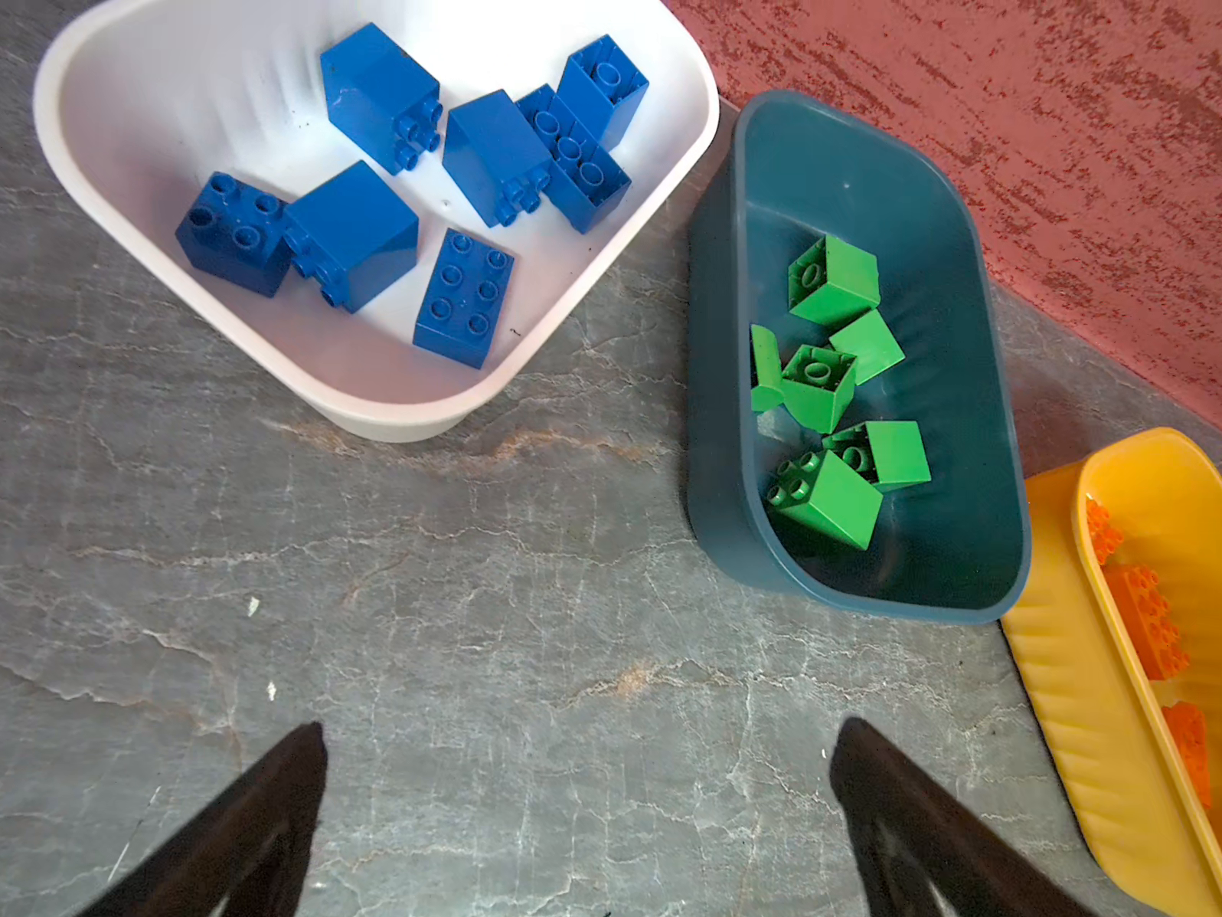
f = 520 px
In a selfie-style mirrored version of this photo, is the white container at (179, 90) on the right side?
yes

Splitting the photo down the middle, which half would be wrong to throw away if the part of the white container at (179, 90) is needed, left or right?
left

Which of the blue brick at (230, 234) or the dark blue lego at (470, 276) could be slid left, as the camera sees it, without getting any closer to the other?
the blue brick

